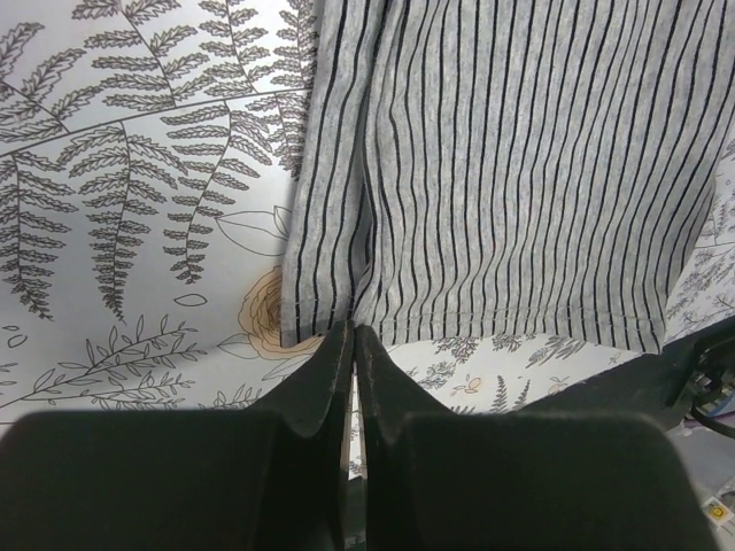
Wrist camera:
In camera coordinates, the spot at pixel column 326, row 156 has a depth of 132 mm.
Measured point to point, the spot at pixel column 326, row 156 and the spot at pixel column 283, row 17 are 37 mm apart.
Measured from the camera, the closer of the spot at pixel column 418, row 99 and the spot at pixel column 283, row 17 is the spot at pixel column 283, row 17.
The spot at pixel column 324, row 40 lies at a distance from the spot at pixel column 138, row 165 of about 57 mm.
